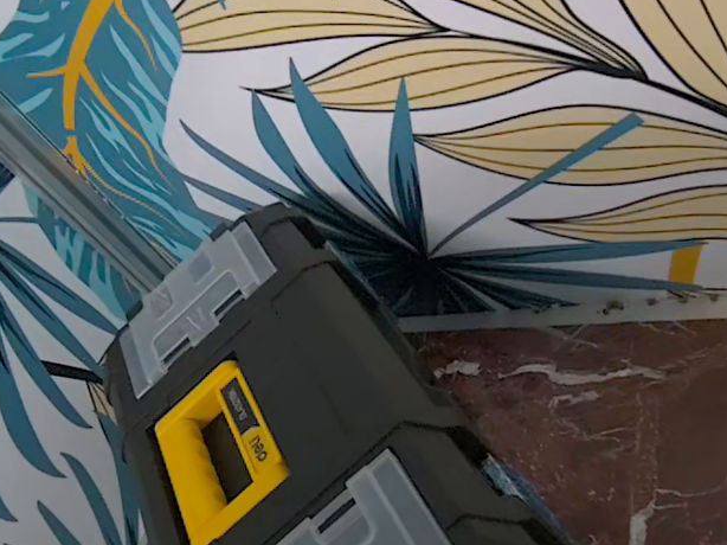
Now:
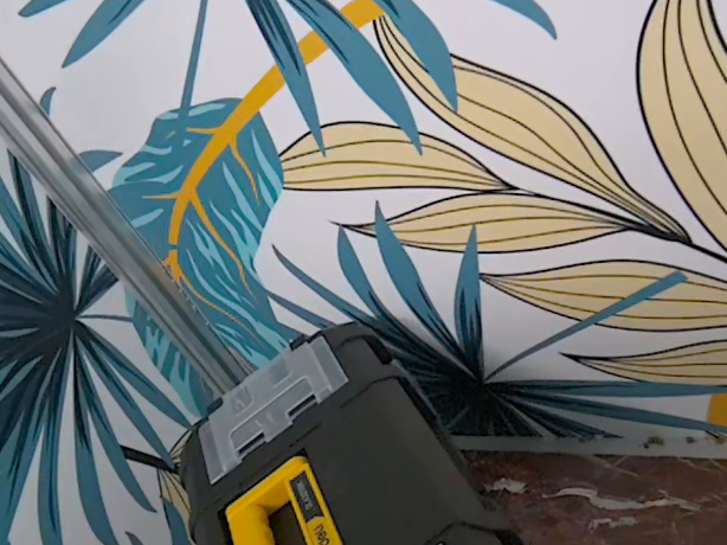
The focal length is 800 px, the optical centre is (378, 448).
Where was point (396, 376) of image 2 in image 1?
[329, 260]
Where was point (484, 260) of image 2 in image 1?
[417, 118]
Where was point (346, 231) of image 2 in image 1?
[260, 97]
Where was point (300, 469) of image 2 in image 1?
[230, 376]
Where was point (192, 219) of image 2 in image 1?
[86, 97]
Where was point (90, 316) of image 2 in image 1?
out of view
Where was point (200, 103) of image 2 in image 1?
out of view
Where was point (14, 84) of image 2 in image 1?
out of view
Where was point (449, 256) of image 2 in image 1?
[377, 117]
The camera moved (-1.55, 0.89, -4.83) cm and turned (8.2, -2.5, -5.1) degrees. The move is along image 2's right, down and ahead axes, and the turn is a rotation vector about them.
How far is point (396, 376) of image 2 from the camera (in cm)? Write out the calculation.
In image 1: (329, 260)
Lens distortion: small, but non-square pixels can throw off triangulation
Depth by eye ≈ 60.2 cm
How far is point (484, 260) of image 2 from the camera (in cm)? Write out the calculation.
In image 1: (417, 118)
Lens distortion: small, but non-square pixels can throw off triangulation
Depth by eye ≈ 62.6 cm
